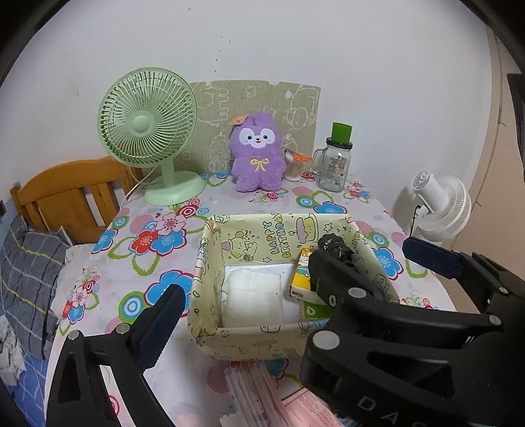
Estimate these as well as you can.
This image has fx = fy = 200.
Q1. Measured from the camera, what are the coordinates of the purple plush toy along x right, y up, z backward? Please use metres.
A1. (-0.012, 0.153, -0.476)

